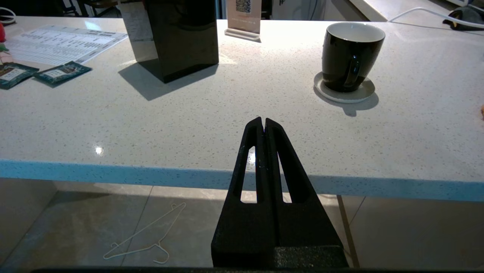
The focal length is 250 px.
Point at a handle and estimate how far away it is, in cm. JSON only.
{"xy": [353, 71], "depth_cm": 39.3}
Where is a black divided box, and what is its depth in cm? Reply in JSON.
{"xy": [170, 25], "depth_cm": 42.6}
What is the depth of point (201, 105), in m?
0.43
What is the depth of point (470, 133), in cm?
37.0
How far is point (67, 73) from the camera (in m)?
0.51
